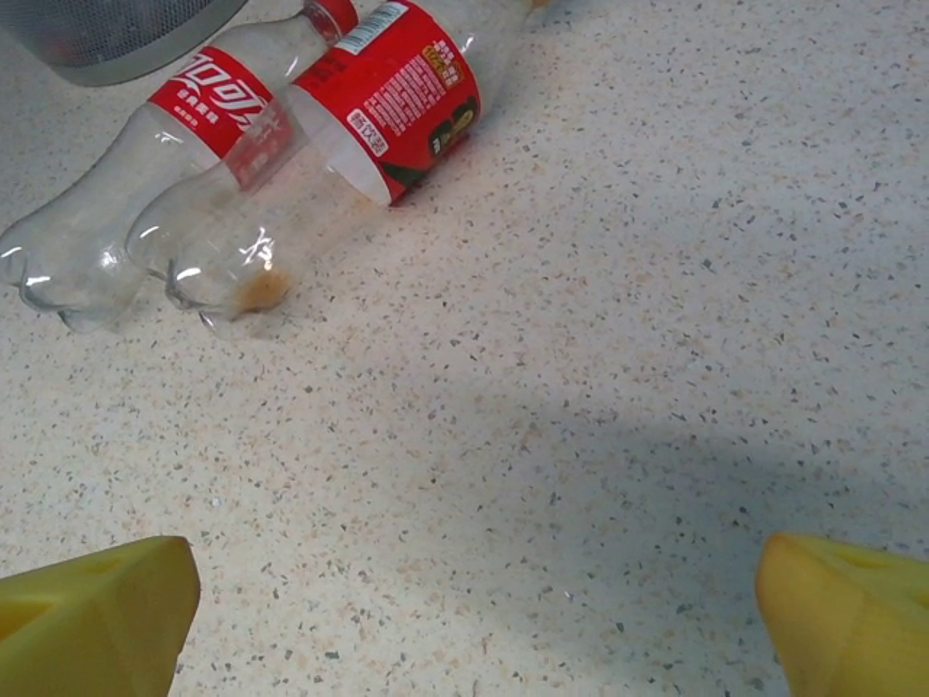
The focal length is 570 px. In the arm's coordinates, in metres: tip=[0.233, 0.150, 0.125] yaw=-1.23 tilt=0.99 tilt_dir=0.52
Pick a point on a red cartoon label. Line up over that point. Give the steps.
Red cartoon label: at (398, 83)
Going straight down, the gripper lands at: (562, 618)
Gap right in the image ~ -0.046 m
Gap up in the image ~ 0.208 m
Image right, in the arm's axes = (cos(yaw), sin(yaw)) = (cos(-1.23), sin(-1.23)) = (0.334, -0.942)
Image up, in the arm's axes = (-sin(yaw), cos(yaw)) = (0.942, 0.334)
Move = gap right * image right + gap up * image up = -0.046 * (0.334, -0.942) + 0.208 * (0.942, 0.334) = (0.181, 0.113) m
Target = tip + move = (0.233, 0.150) + (0.181, 0.113) = (0.414, 0.263) m
Distance to move = sqrt(0.181**2 + 0.113**2) = 0.213 m
Lined up already (within 0.02 m)? 0.213 >= 0.02, so no
